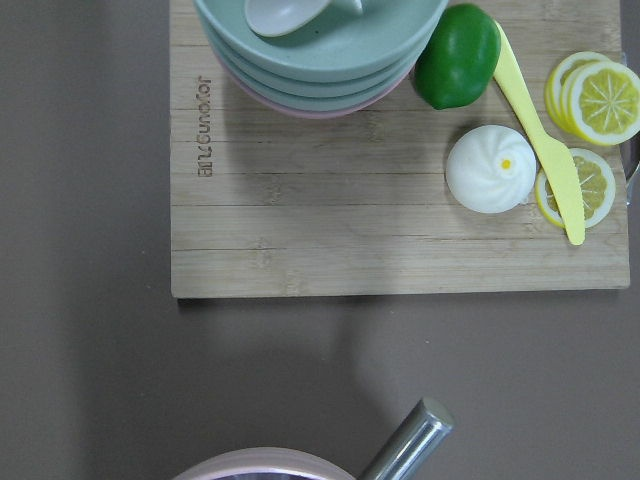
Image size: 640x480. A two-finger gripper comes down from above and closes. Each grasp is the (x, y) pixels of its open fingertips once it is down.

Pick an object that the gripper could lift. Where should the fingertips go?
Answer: [[462, 118], [506, 226]]

